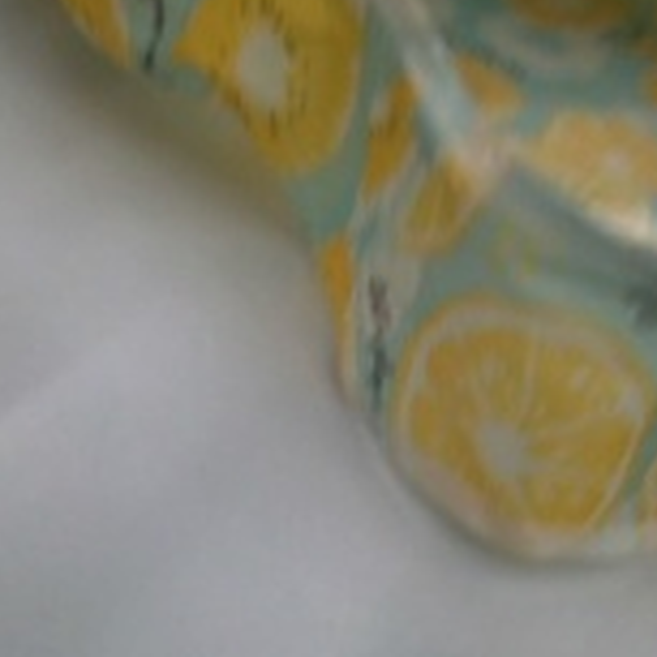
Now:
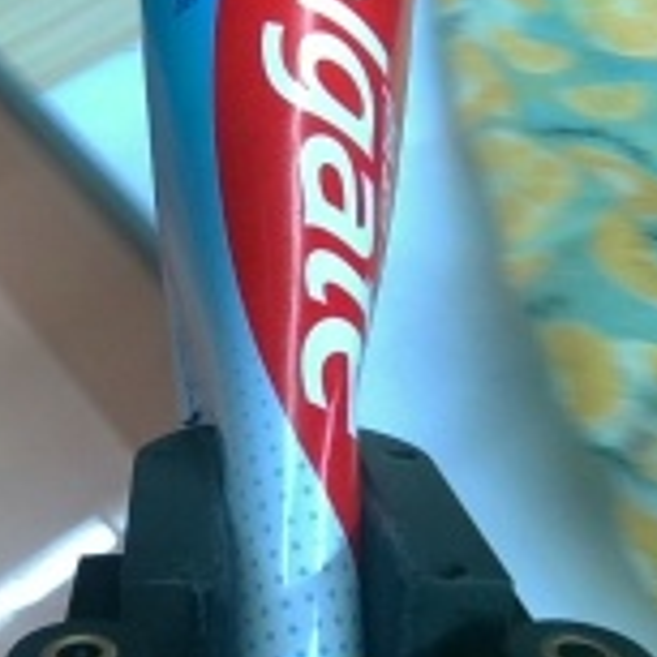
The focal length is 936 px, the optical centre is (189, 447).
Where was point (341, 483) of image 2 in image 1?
moved
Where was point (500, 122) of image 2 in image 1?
out of view
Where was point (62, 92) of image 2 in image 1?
out of view
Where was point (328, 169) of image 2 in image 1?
out of view
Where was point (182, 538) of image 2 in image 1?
on the gripper
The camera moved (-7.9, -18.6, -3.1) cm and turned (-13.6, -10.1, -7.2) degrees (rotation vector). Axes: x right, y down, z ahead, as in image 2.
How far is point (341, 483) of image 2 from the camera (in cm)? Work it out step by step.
Match in image 1: it moved, so can't triangulate
Depth by eye ≈ 8.9 cm
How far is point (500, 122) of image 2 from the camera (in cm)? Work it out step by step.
Match in image 1: out of view, so can't triangulate
Depth by eye ≈ 32.2 cm
